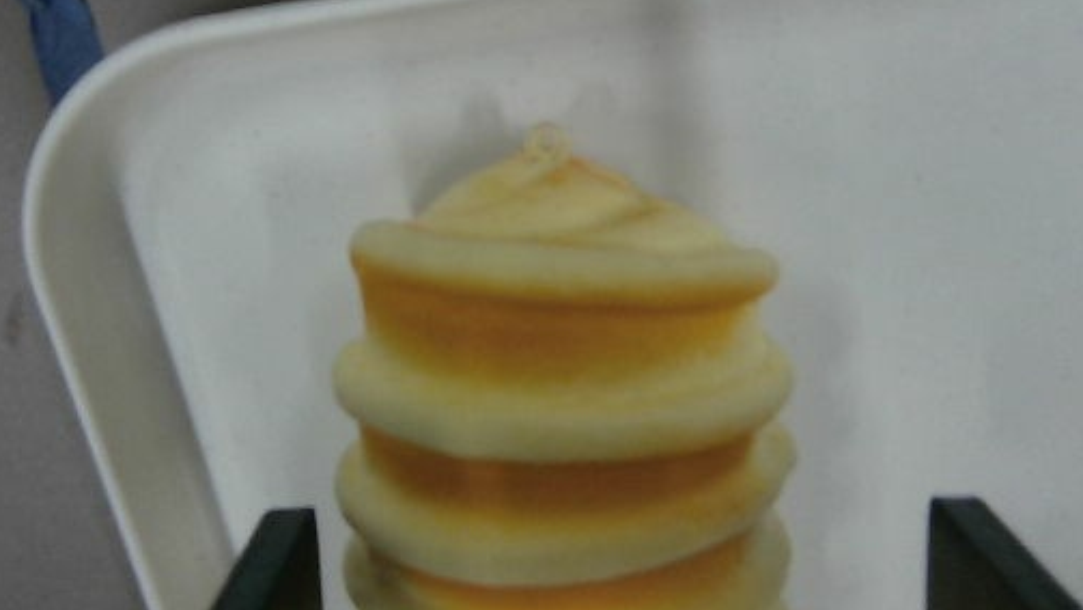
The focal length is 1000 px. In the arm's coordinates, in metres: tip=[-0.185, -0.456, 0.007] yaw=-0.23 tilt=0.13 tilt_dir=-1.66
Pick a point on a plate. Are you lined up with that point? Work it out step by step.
Plate: at (952, 100)
Spot straight below the gripper: (616, 524)
Error right in the picture ≈ 0.051 m
Error up in the picture ≈ 0.066 m
Picture right, in the arm's axes = (cos(yaw), sin(yaw)) = (cos(-0.23), sin(-0.23)) = (0.974, -0.228)
Picture up, in the arm's axes = (-sin(yaw), cos(yaw)) = (0.228, 0.974)
Move = error right * picture right + error up * picture up = 0.051 * (0.974, -0.228) + 0.066 * (0.228, 0.974) = (0.065, 0.053) m
Goal = tip + move = (-0.185, -0.456) + (0.065, 0.053) = (-0.120, -0.403) m
Distance to move = sqrt(0.065^2 + 0.053^2) = 0.084 m
Lined up (within 0.02 m)? 0.084 >= 0.02, so no
